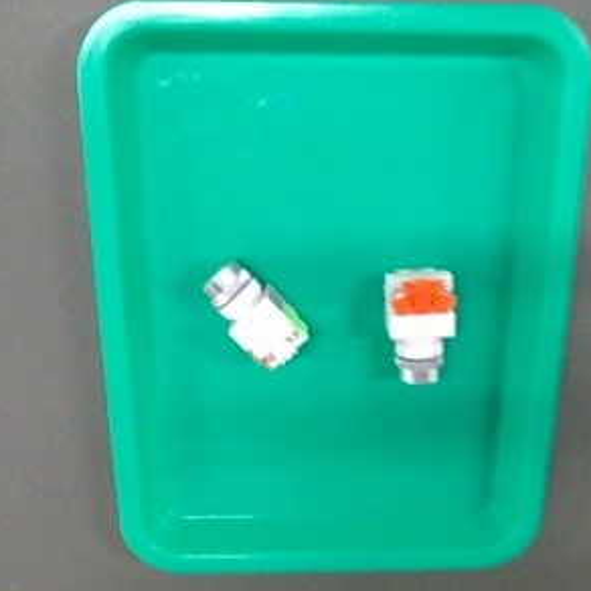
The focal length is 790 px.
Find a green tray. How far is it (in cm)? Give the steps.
Location: (328, 146)
Opposite edges: (336, 5), (336, 569)
Apparent size = 569 - 5 = 564 px
True size ≈ 32.9 cm
Distance = focal length × true size / apparent size = 790 × 32.9 / 564 = 46.1 cm
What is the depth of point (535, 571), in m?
0.54
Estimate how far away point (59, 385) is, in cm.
48.0
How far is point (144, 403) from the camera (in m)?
0.47
